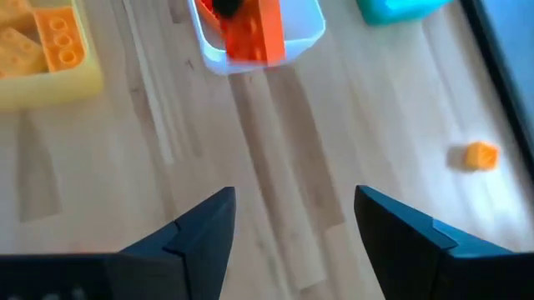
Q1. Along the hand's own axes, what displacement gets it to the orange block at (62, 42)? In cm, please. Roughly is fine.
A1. left: 19, up: 6 and forward: 15

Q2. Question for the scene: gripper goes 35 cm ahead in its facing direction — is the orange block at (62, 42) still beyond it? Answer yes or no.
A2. No.

